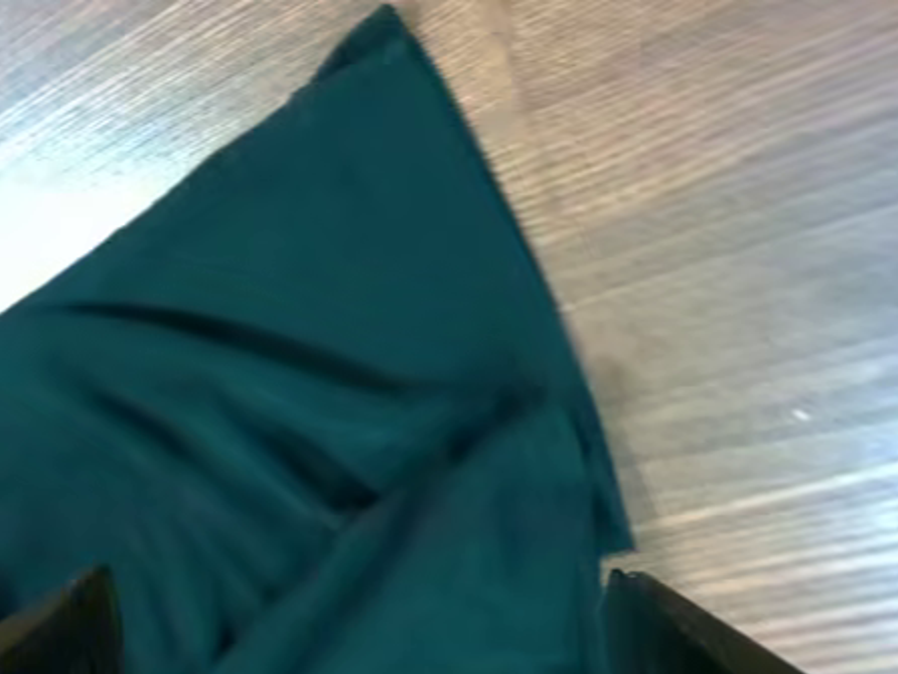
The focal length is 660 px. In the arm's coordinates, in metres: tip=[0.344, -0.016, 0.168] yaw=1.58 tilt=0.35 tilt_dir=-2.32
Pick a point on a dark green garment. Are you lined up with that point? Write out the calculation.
Dark green garment: pixel (268, 419)
Spot straight below the gripper: (491, 367)
Offset right in the image ≈ -0.098 m
Offset up in the image ≈ -0.030 m
Image right, in the arm's axes = (cos(yaw), sin(yaw)) = (cos(1.58), sin(1.58)) = (-0.009, 1.000)
Image up, in the arm's axes = (-sin(yaw), cos(yaw)) = (-1.000, -0.009)
Move = offset right × image right + offset up × image up = -0.098 × (-0.009, 1.000) + (-0.030) × (-1.000, -0.009) = (0.031, -0.098) m
Target = tip + move = (0.344, -0.016) + (0.031, -0.098) = (0.375, -0.114) m
Length of the move = √(0.031² + (-0.098)²) = 0.103 m
Lined up (within 0.02 m)? 0.103 ≥ 0.02, so no
